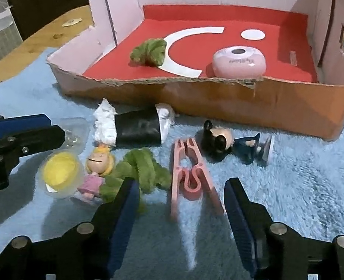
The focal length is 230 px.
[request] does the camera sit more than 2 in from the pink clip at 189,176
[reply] yes
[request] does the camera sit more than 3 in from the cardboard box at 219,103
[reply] yes
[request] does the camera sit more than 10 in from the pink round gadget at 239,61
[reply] no
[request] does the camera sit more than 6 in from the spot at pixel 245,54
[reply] yes
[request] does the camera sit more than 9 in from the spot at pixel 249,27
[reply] yes
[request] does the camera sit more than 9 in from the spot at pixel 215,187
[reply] no
